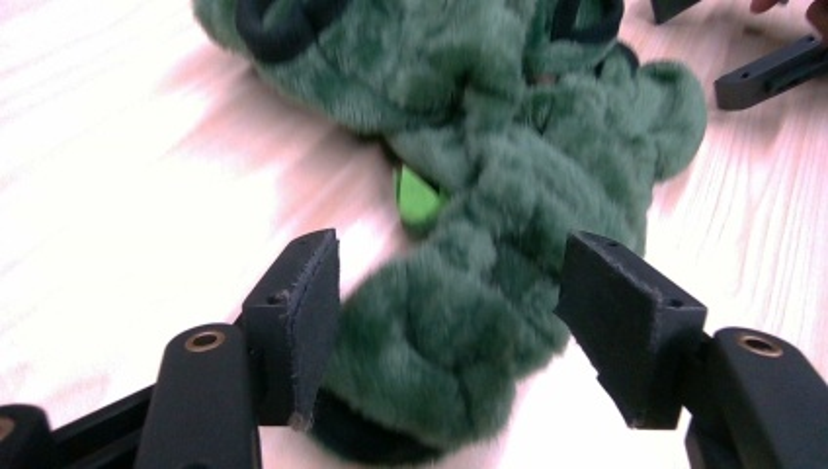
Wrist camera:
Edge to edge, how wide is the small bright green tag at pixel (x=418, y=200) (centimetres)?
1.6 cm
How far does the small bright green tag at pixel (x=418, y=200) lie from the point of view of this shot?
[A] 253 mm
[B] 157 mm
[B] 157 mm
